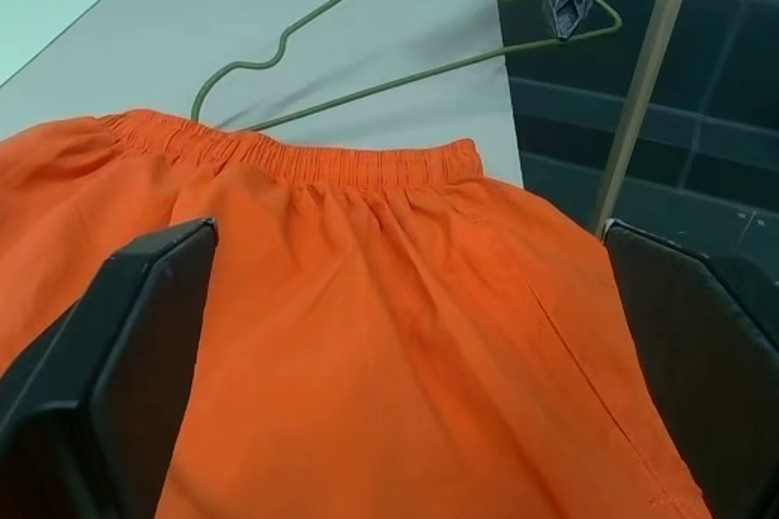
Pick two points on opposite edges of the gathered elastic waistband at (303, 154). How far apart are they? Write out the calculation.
Actual size: about 20.9 cm
Opposite edges: (117, 137), (481, 171)
Size in pixels = sqrt((481 - 117)^2 + (171 - 137)^2) = 366 px
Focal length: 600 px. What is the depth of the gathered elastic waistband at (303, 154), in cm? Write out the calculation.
Distance from the camera = focal length * actual size / size in pixels = 600 * 20.9 / 366 = 34.3 cm
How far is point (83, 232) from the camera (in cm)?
28.2
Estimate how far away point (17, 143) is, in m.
0.328
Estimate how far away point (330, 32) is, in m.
0.494
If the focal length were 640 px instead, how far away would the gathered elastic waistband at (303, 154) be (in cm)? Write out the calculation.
Distance from the camera = focal length * actual size / size in pixels = 640 * 20.9 / 366 = 36.5 cm
